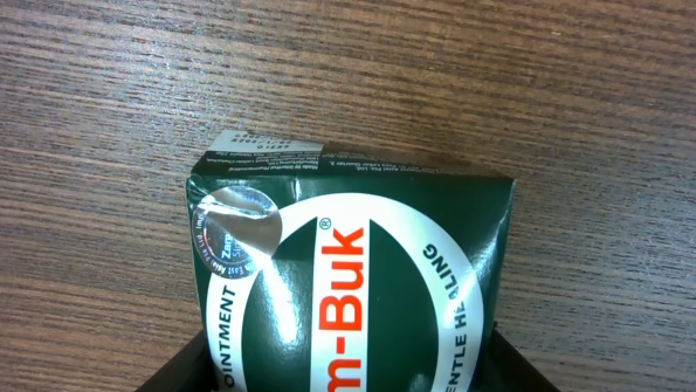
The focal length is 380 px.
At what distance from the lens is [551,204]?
9.8cm

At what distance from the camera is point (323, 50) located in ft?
0.31

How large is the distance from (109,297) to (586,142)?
134 mm

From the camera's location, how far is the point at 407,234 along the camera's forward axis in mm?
66

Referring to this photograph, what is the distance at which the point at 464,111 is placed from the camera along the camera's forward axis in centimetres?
9.5

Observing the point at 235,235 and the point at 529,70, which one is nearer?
the point at 235,235

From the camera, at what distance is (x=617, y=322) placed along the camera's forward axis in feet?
0.33

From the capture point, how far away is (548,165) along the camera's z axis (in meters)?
0.10

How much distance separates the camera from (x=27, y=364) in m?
0.11

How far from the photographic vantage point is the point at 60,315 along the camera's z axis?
10.5 centimetres

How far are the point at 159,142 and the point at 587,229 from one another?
114 mm

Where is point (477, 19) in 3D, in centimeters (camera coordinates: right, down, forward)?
(3.1, -4.3, 9.2)

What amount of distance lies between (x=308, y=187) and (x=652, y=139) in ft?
0.29

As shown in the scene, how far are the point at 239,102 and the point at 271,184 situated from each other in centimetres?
4.0

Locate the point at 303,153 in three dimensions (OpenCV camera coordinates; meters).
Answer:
(-0.009, -0.009, 0.080)

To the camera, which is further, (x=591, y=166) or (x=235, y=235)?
(x=591, y=166)

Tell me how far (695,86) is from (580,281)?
56 mm

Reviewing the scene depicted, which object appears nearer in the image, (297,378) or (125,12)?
(297,378)

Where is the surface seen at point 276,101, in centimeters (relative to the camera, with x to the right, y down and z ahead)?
(-1.8, -2.4, 9.6)

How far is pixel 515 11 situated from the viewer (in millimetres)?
91

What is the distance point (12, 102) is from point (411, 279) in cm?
10.9
